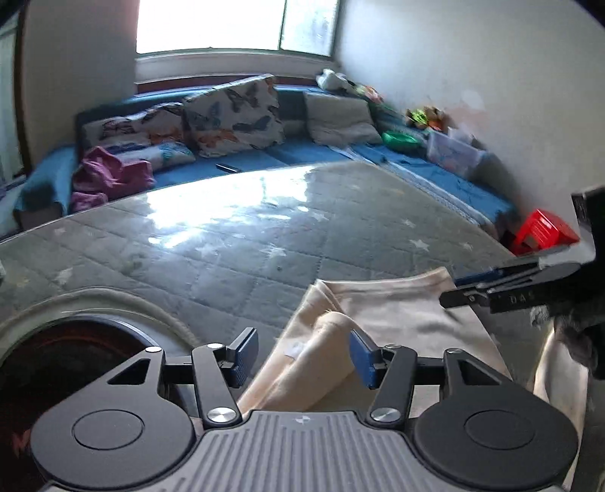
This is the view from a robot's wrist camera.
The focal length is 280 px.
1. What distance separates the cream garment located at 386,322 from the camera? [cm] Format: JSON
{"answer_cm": 25}
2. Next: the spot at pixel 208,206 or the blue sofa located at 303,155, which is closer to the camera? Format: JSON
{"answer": "spot at pixel 208,206"}
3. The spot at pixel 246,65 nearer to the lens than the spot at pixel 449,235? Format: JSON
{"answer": false}
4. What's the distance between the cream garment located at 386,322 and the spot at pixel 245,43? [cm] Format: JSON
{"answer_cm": 284}
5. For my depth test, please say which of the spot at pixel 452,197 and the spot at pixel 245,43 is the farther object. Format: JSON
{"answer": "spot at pixel 245,43"}
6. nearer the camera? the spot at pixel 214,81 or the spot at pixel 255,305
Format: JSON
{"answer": "spot at pixel 255,305"}
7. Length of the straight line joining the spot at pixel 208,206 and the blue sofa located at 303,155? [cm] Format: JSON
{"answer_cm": 135}
